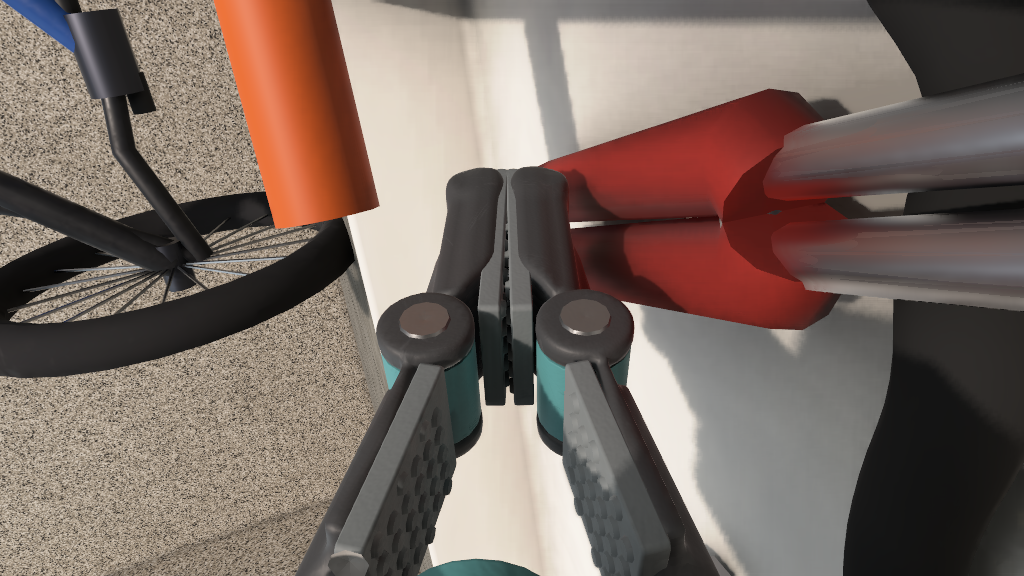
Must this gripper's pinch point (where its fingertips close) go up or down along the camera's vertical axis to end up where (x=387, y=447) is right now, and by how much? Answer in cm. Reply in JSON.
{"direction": "down", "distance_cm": 2.7}

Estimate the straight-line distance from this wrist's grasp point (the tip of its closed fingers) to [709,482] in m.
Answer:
0.083

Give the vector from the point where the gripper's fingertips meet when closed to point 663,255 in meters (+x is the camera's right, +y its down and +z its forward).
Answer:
(0.026, 0.002, -0.026)

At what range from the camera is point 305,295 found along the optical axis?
1456 millimetres

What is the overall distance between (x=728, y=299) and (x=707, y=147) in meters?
0.021

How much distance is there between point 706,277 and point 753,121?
23mm

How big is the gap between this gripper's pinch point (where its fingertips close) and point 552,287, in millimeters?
29

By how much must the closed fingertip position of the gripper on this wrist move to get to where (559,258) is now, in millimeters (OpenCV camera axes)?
(9, 2, -21)

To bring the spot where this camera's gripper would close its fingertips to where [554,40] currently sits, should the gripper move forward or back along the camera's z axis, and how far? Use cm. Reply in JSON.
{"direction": "forward", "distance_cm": 5.3}

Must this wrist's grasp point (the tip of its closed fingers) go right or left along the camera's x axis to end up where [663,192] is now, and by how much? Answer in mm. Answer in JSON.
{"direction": "right", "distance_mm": 24}

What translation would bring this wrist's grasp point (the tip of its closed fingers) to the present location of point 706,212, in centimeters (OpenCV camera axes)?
(3.0, -0.4, -3.6)

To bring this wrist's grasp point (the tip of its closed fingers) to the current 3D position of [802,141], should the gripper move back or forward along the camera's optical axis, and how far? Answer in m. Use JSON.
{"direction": "back", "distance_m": 0.059}

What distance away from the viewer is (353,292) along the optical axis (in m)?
2.234

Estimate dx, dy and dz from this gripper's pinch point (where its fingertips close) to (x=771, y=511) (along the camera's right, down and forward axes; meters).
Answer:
(0.057, 0.056, 0.010)

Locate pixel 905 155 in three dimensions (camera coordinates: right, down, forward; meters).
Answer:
(0.037, -0.012, 0.062)

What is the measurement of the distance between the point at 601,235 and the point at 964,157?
93 millimetres

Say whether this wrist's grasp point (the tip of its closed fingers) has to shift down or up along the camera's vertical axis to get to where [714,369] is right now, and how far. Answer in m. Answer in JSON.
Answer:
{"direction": "down", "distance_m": 0.026}

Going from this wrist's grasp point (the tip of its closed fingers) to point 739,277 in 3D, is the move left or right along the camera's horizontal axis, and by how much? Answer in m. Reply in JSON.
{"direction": "right", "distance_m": 0.030}

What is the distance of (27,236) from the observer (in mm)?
2905

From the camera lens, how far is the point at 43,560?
11.281ft
